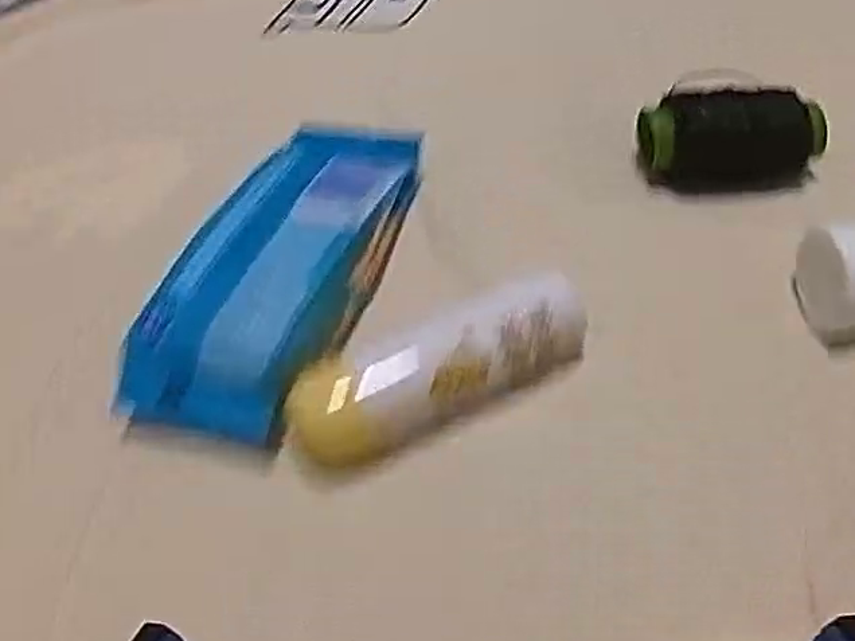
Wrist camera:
Would the blue wrapper be on the right or left hand side of a person looking over the camera's shoulder? Format: JSON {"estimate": "left"}
Suppose a gust pushed the black spool rightward in the camera's view. Would that bring it nearer to the blue wrapper side to side? Format: JSON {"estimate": "no"}
Is the strip of image to the left of the black spool wider than the strip to its right? Format: JSON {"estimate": "yes"}
If the photo were read like a map with north at the top, which of the yellow-capped white tube or the black spool would be further north? Format: JSON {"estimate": "the black spool"}
